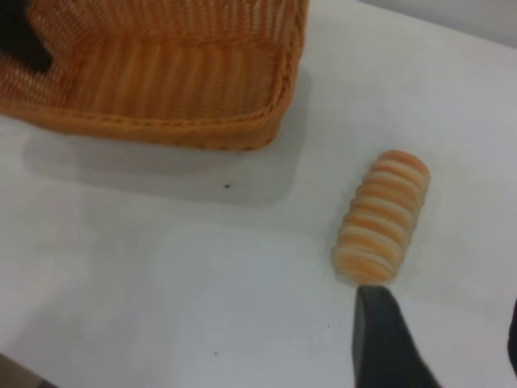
With the gripper opened to 9 centimetres, will the bread seen at <376, 230> fit between the fingers? Yes or no?
Yes

Estimate depth: the basket. Use centimeters.
~59.6 centimetres

Checking: how far is the bread seen at <376, 230> from my camera right now? Use centimeters.
~45.6 centimetres

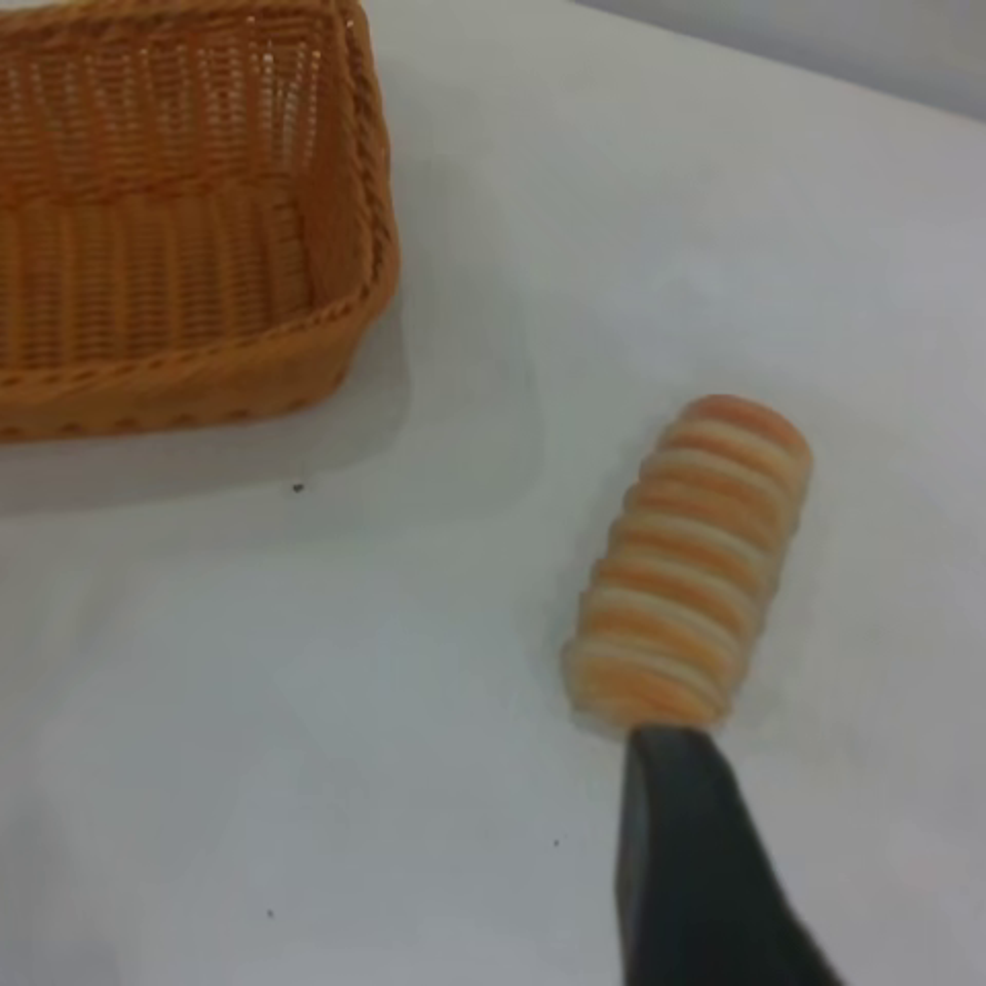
Estimate depth: the bread seen at <672, 611>. Use centimeters.
~45.4 centimetres

Checking: how far is the basket from my camera right now? Use centimeters.
~60.5 centimetres

